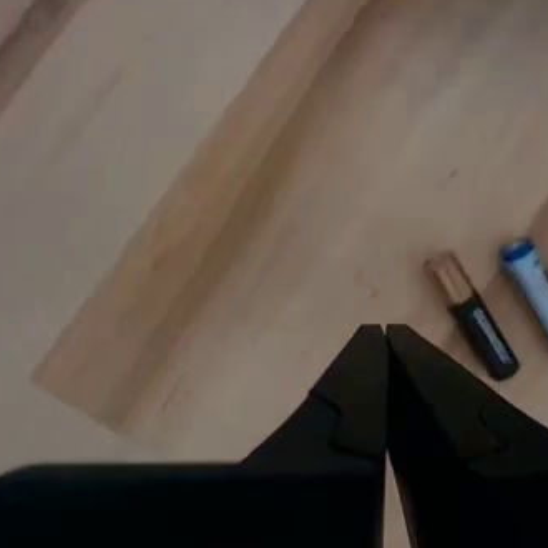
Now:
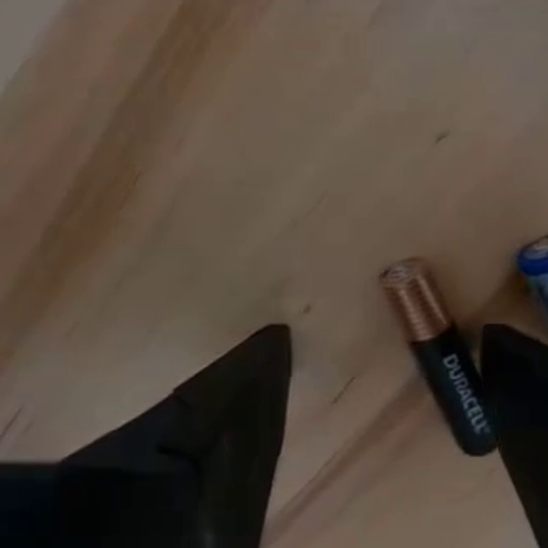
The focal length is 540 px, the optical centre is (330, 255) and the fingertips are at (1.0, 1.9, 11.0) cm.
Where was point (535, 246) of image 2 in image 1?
[509, 245]
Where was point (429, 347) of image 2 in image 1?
[461, 310]
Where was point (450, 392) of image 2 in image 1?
[479, 335]
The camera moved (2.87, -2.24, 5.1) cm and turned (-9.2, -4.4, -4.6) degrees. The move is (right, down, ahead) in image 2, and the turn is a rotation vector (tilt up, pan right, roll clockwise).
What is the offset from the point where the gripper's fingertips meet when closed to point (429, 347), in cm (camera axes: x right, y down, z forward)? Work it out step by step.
In image 1: (461, 310)
Lens distortion: small
With the camera's turn undone = (461, 310) rotated by (9.2, 4.4, 4.6) degrees = (504, 236)
Disparity in y = 236 − 347 = -111 px
Pixels from centre = 236 − 255 = -19 px
Depth = (focal length × move down − pixels from centre × move ahead) ÷ disparity = (540 × (-2.24) − (-19) × 5.1) ÷ (-111) = (-1209.6 − (-96.9)) ÷ (-111) = -1112.7 ÷ (-111) = 10.0 cm
Right of the camera = (x − centre x) × depth ÷ focal length = (429 − 330) × 10.0 ÷ 540 = 1.8 cm
Down from the camera = (y − centre y) × depth ÷ focal length = (347 − 255) × 10.0 ÷ 540 = 1.7 cm
Offset = (right, down, depth) − fingertips = (1.8, 1.7, 10.0) − (1.0, 1.9, 11.0) = (0.8, -0.2, -1.0) cm
If I closed now, would that point be between the fingertips? yes
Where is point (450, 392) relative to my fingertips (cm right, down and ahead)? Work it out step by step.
In image 1: (479, 335)
Lens distortion: small
With the camera's turn undone = (479, 335) rotated by (9.2, 4.4, 4.6) degrees = (519, 262)
Disparity in y = 262 − 392 = -130 px
Pixels from centre = 262 − 255 = 7 px
Depth = (focal length × move down − pixels from centre × move ahead) ÷ disparity = (540 × (-2.24) − 7 × 5.1) ÷ (-130) = (-1209.6 − 35.7) ÷ (-130) = -1245.3 ÷ (-130) = 9.6 cm
Right of the camera = (x − centre x) × depth ÷ focal length = (450 − 330) × 9.6 ÷ 540 = 2.1 cm
Down from the camera = (y − centre y) × depth ÷ focal length = (392 − 255) × 9.6 ÷ 540 = 2.4 cm
Offset = (right, down, depth) − fingertips = (2.1, 2.4, 9.6) − (1.0, 1.9, 11.0) = (1.1, 0.5, -1.4) cm
If I closed now, would that point be between the fingertips? yes
